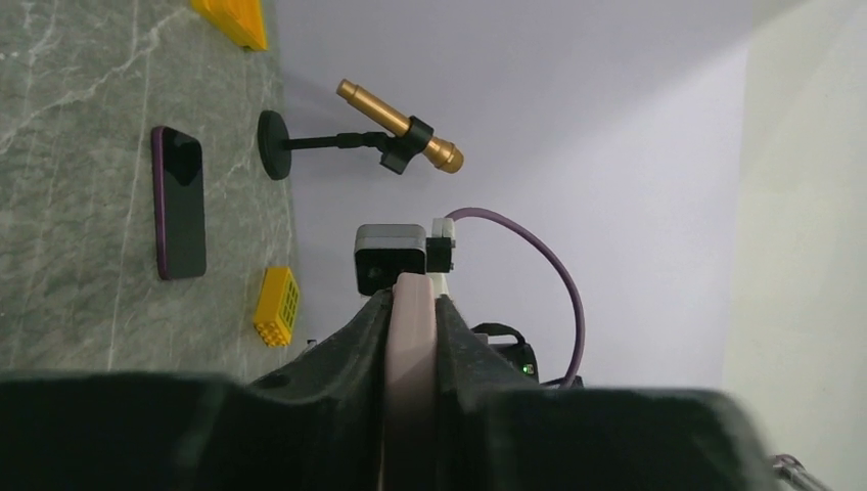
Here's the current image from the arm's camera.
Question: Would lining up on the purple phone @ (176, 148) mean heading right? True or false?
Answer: false

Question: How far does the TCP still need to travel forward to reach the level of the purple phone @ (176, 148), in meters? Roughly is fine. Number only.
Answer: 0.26

